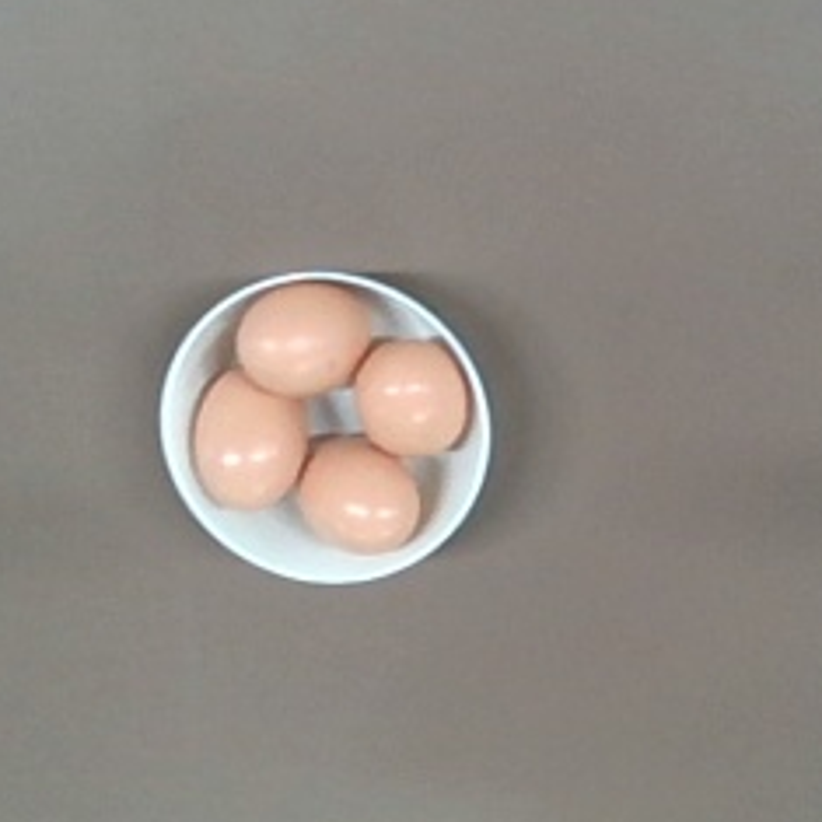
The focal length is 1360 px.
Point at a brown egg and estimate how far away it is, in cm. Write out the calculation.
Position in the image: (362, 494)
Edge pixels: (304, 469), (414, 524)
Size in the image = √((414 − 304)² + (524 − 469)²) = 123 px
Actual size ≈ 4.5 cm
Distance = focal length × actual size / size in the image = 1360 × 4.5 / 123 = 49.8 cm
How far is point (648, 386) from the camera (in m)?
0.52
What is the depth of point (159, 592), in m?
0.56
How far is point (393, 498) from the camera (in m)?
0.49
